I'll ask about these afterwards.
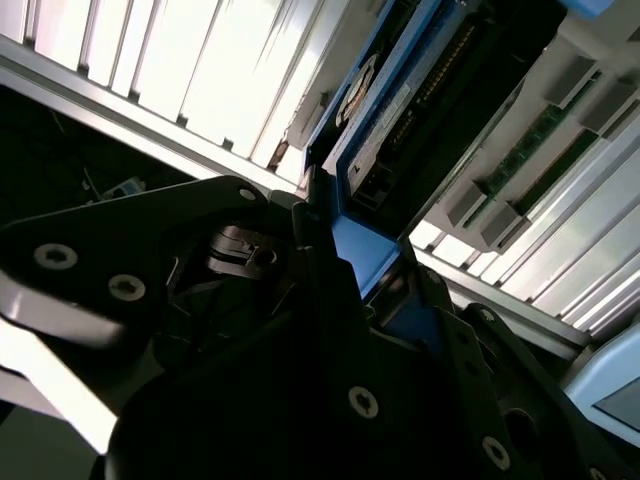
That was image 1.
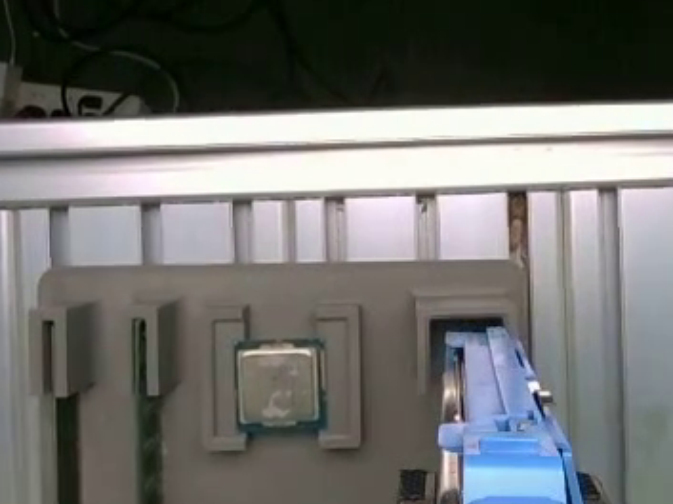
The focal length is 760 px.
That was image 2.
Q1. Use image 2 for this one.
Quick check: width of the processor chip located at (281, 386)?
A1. 3.6 cm

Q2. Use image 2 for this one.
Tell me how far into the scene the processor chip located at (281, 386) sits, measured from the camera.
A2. 30.7 cm

